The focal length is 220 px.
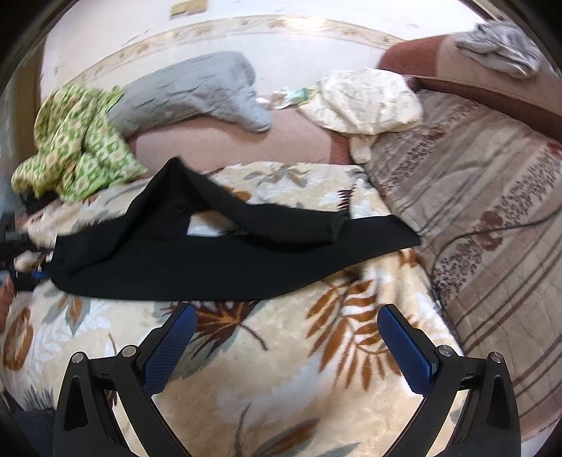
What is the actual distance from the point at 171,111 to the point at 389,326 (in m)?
0.684

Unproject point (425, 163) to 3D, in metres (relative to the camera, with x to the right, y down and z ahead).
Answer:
(0.277, -0.157, 0.346)

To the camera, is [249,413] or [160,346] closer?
[160,346]

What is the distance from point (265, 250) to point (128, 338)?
0.676ft

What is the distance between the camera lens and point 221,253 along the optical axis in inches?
11.03

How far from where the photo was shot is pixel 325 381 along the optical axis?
0.512 feet

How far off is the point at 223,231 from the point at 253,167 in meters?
0.287

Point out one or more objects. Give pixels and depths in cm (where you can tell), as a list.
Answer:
- thin dark cable (492, 229)
- leaf-patterned blanket (281, 359): 17.9 cm
- brown headboard (415, 60)

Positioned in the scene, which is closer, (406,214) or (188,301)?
(188,301)

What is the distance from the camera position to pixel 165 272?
248mm

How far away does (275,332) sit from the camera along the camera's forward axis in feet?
0.665

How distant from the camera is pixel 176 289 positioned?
0.766 ft

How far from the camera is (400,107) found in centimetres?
41.7

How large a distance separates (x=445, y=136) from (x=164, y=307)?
553 mm

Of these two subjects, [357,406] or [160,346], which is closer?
[160,346]

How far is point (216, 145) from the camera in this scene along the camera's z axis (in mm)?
564

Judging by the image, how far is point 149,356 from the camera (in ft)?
0.201

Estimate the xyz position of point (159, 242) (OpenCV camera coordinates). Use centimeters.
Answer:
(-19.2, 0.0, 28.9)
